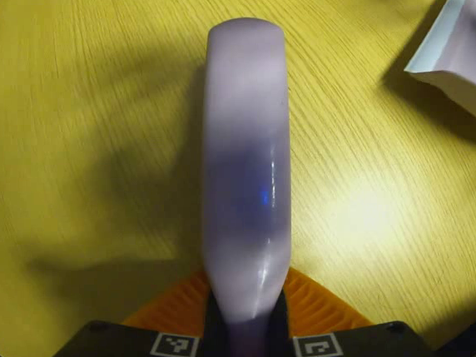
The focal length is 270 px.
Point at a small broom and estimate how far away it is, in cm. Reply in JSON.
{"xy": [245, 154], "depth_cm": 10.8}
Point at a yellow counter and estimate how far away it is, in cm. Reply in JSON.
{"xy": [61, 120], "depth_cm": 14.7}
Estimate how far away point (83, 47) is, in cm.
15.9
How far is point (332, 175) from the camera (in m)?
0.146
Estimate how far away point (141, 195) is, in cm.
14.1
